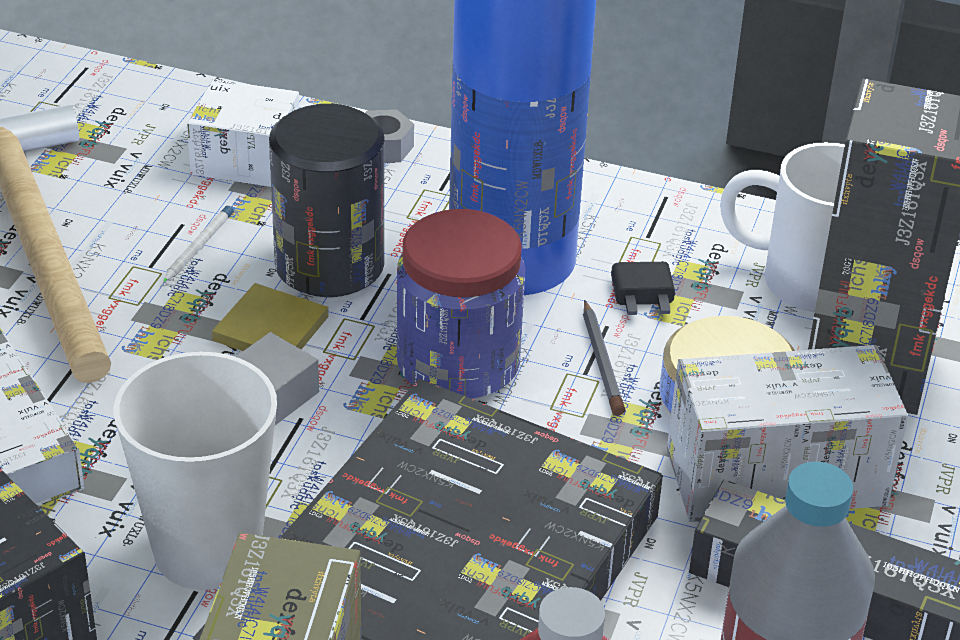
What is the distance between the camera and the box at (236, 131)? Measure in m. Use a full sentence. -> Measured from the camera, the box at (236, 131) is 1.39 m away.
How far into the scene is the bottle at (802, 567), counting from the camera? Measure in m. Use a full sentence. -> The distance between the camera and the bottle at (802, 567) comes out to 0.94 m.
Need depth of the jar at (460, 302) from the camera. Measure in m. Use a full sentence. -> The camera sees the jar at (460, 302) at a depth of 1.20 m.
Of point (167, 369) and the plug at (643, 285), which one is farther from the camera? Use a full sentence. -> Of the pair the plug at (643, 285) and point (167, 369), the one farther out is the plug at (643, 285).
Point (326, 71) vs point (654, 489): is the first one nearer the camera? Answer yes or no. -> No
